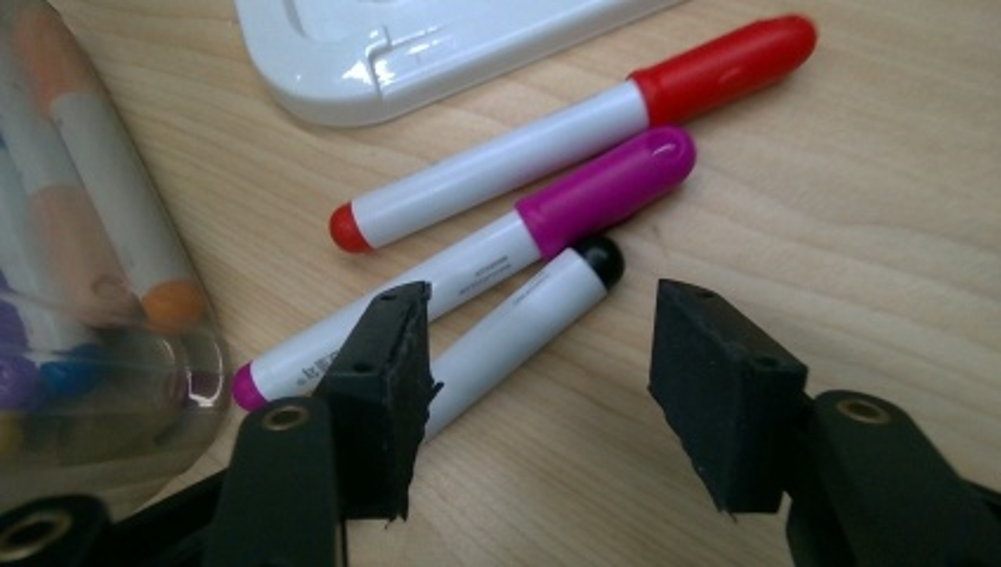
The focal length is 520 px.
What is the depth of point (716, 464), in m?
0.074
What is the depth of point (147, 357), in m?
0.141
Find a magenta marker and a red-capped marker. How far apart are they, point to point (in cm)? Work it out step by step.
Magenta marker: at (596, 197), depth ≈ 12.9 cm
Red-capped marker: at (676, 88), depth ≈ 13.0 cm
Offset across the image ≈ 3.5 cm
Depth offset = 13.0 − 12.9 = 0.1 cm
Total distance = √(offset across the image² + depth offset²) = √(3.5² + 0.1²) = 3.5 cm
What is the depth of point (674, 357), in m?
0.089
